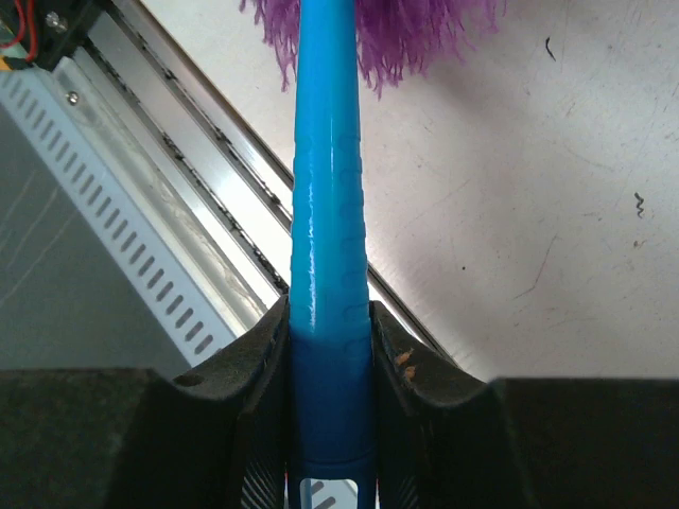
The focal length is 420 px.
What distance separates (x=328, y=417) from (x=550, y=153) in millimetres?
168

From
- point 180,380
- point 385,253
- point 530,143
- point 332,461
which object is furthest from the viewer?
point 385,253

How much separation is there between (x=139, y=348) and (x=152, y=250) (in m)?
0.068

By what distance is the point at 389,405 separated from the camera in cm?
7.9

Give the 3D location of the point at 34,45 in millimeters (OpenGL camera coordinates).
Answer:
(-208, 146, -285)

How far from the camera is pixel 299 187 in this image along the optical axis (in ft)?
0.393

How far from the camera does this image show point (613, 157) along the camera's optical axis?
191mm

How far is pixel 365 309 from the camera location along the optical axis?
0.113 meters

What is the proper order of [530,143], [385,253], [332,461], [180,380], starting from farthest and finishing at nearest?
1. [385,253]
2. [530,143]
3. [332,461]
4. [180,380]

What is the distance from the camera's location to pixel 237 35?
0.250 metres

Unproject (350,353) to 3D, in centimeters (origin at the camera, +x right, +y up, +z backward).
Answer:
(0.3, -2.4, -10.5)

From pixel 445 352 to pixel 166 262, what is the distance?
183 millimetres

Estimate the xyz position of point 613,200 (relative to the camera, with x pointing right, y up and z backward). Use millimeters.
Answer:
(127, 27, -191)

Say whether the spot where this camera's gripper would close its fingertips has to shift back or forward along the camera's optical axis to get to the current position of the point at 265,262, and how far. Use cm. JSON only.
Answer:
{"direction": "forward", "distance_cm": 10.2}

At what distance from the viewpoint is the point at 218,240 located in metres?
0.260

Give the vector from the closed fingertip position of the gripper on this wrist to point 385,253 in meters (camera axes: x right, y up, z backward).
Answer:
(0.027, 0.020, -0.078)

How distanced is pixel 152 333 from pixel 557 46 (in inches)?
11.23

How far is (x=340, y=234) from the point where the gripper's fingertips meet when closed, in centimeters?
4.3

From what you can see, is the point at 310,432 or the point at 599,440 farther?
the point at 310,432

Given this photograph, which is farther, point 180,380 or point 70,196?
point 70,196

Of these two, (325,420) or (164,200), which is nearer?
(325,420)

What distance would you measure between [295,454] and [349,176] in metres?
0.074

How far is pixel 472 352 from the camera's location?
0.216 metres

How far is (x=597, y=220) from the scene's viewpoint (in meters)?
0.194

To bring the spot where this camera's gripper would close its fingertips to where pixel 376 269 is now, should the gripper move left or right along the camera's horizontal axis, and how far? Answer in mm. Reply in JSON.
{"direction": "right", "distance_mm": 22}

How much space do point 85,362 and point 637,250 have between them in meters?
0.346

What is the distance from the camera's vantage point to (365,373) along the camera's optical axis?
10.6 centimetres
